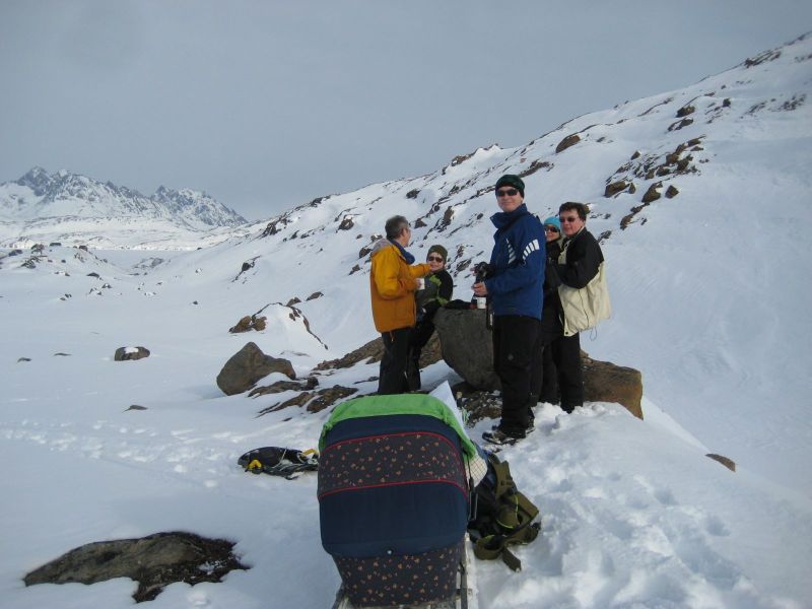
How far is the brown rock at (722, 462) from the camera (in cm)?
603.1
